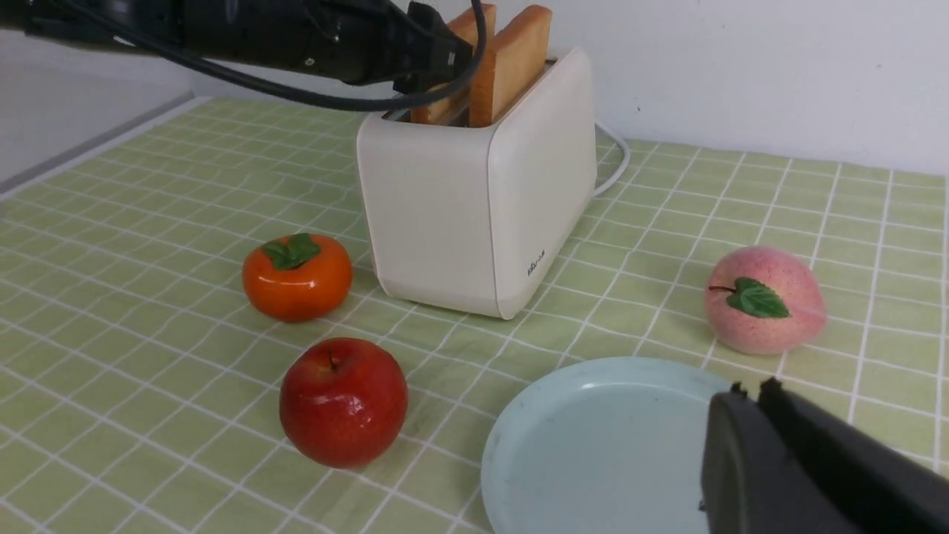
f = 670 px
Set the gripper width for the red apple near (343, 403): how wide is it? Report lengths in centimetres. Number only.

8.0

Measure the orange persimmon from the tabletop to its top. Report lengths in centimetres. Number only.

6.1

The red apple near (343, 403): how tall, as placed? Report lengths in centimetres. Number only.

7.2

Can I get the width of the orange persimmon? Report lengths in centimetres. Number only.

8.9

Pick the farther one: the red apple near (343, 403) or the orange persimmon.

orange persimmon

